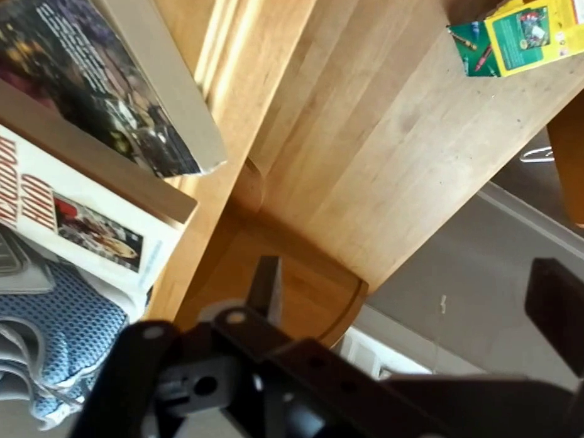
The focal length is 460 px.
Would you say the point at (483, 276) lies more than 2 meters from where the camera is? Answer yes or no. no
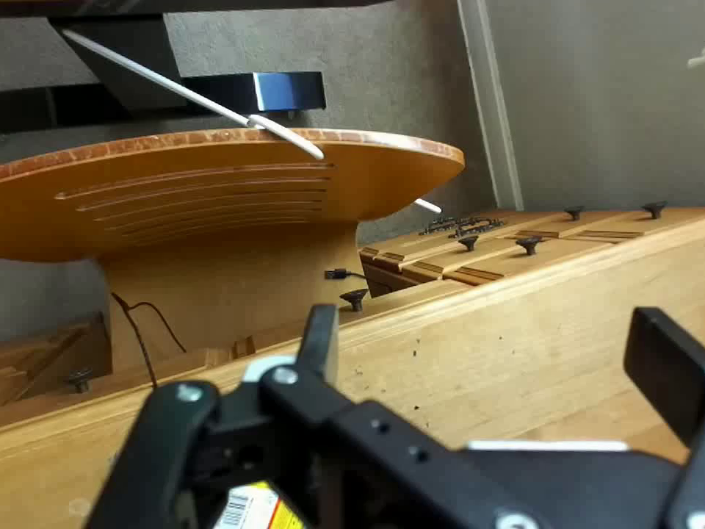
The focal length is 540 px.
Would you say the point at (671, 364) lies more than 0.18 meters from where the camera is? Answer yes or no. no
